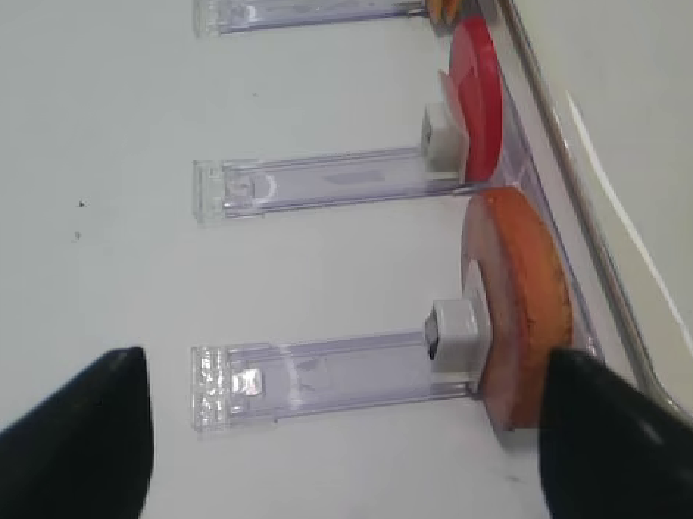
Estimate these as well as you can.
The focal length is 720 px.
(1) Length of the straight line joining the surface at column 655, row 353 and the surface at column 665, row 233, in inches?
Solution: 2.7 inches
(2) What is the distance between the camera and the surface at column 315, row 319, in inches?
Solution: 13.9 inches
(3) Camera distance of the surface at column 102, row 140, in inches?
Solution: 16.4 inches
